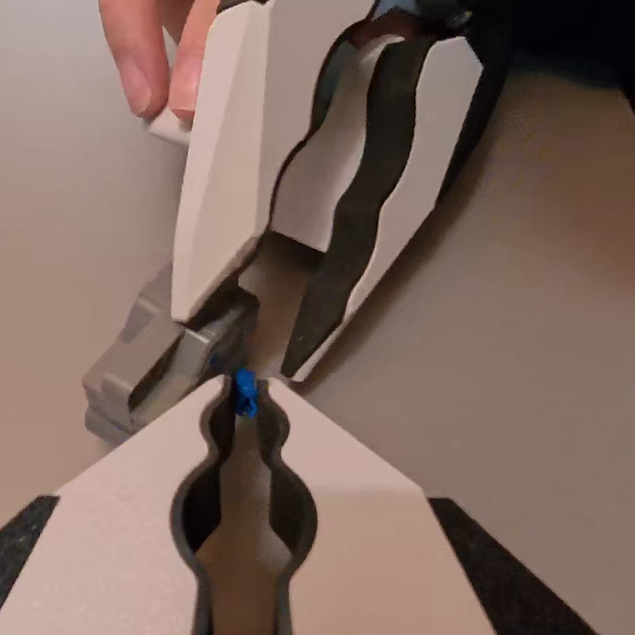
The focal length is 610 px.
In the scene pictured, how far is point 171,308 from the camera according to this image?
143 millimetres

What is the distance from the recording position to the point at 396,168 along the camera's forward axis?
18.0cm

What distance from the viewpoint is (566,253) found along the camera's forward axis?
0.24 m

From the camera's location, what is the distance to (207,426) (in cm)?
11.1

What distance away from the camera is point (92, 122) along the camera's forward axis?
23.7 centimetres

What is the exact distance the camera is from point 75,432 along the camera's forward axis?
0.535 feet

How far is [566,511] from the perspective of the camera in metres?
0.18
